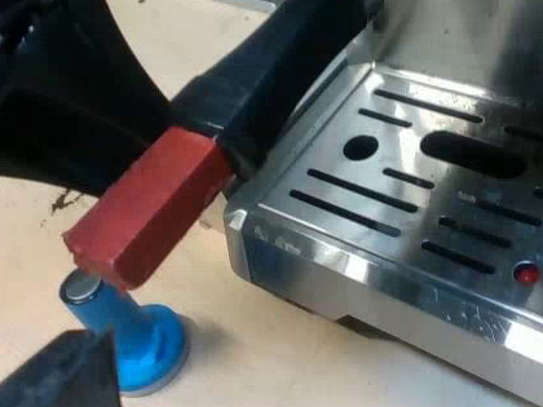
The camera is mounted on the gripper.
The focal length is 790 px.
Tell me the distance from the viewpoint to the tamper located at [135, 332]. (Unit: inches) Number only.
15.9

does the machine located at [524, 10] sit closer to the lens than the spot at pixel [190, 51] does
yes

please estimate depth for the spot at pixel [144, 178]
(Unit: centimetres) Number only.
24.3

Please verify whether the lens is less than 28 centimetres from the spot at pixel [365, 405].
no

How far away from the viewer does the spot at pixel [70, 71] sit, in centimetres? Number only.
22.6

